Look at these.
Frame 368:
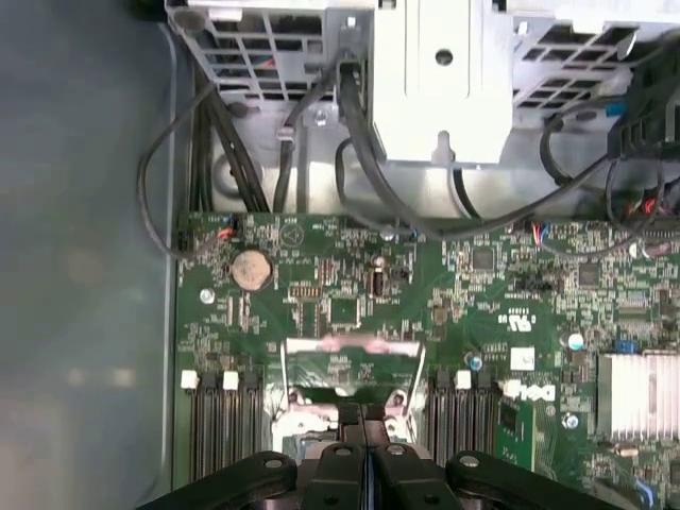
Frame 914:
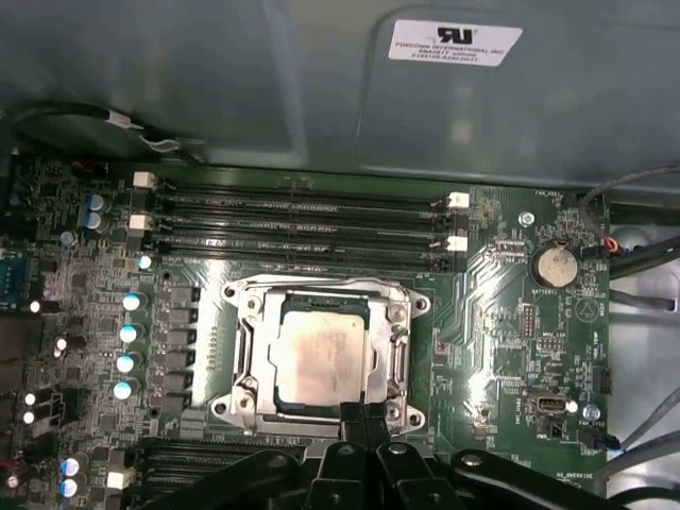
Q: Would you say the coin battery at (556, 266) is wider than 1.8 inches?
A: no
